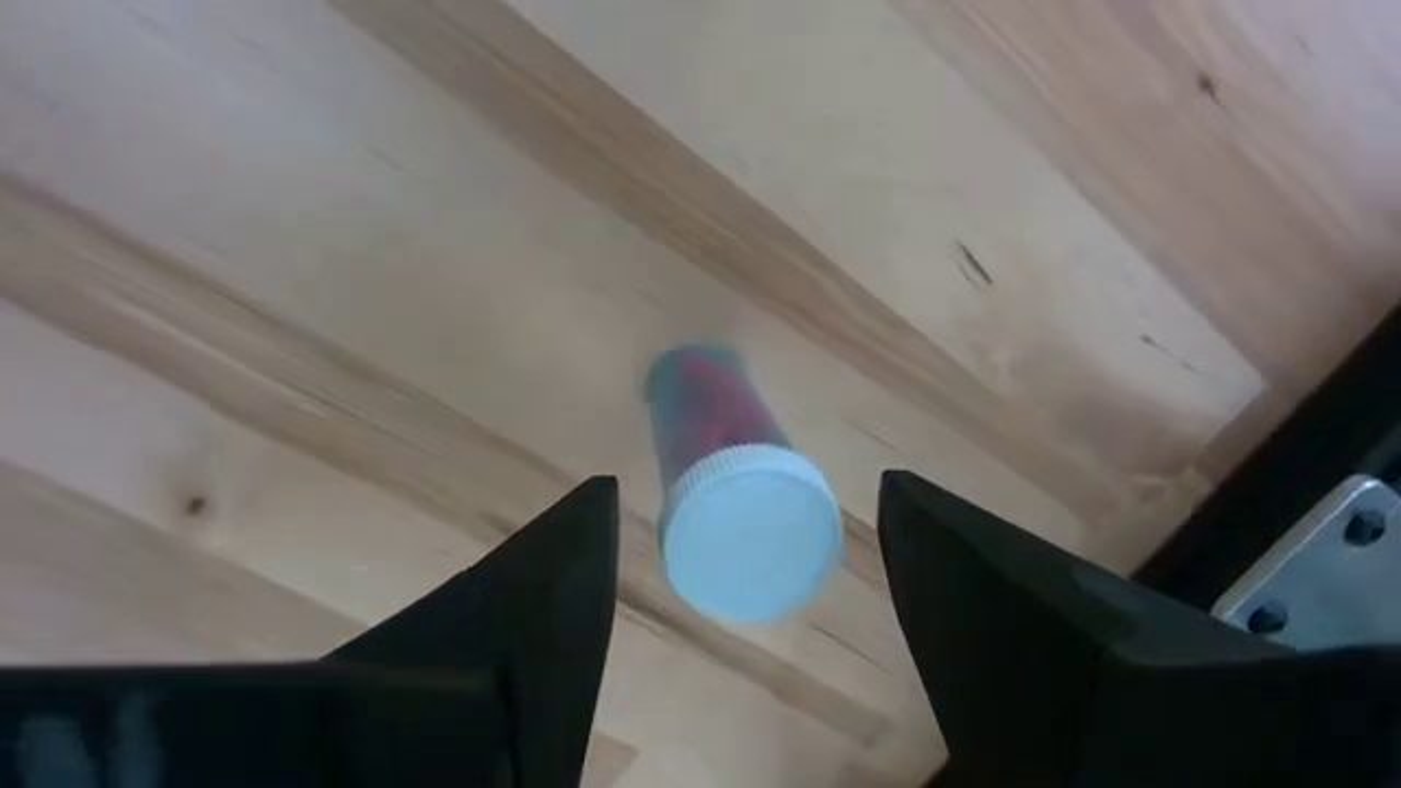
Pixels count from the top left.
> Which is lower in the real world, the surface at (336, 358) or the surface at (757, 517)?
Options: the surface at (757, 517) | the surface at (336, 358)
the surface at (336, 358)
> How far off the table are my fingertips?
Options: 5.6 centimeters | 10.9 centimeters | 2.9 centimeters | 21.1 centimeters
5.6 centimeters
